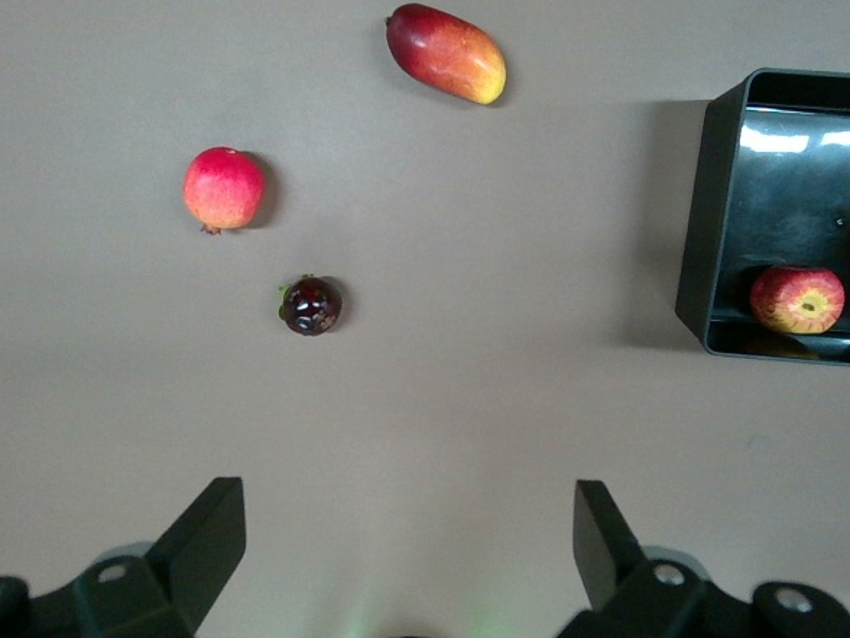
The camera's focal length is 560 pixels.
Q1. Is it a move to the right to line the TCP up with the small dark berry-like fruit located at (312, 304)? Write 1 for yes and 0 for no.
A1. 0

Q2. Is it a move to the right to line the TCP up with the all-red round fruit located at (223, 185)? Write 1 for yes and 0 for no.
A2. 0

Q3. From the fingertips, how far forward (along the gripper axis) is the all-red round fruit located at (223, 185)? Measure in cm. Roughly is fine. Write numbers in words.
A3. Thirty-seven centimetres.

